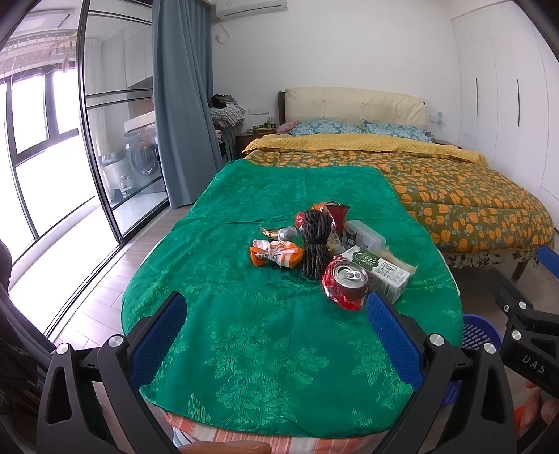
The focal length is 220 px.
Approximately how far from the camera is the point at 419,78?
1752 mm

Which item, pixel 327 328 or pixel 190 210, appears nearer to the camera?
pixel 327 328

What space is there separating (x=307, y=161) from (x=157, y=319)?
104.2cm

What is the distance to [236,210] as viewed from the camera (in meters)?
0.614

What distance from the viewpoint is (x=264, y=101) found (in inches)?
90.67

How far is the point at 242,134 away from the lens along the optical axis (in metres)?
2.411

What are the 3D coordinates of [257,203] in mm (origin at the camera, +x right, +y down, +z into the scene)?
(-66, -70, 650)

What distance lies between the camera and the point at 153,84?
1.273 m

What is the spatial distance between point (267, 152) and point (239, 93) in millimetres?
1644

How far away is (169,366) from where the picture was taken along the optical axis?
221mm

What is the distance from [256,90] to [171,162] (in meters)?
1.380

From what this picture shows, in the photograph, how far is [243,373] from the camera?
221 mm

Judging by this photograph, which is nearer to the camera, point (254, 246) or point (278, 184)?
point (254, 246)

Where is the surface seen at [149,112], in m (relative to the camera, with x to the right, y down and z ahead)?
(-1.460, -1.310, 1.931)

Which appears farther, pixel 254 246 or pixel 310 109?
pixel 310 109

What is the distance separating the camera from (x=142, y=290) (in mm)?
346

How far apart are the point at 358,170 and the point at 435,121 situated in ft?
7.260

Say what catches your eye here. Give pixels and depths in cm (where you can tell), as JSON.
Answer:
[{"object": "crushed red can", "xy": [344, 283], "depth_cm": 28.0}, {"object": "green cloth", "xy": [263, 317], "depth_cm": 30.1}, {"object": "blue mesh bin", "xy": [482, 333]}, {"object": "glass sliding door", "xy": [107, 136]}, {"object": "green-and-white milk carton", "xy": [384, 274], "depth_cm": 30.2}, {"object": "clear plastic box", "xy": [364, 236]}]
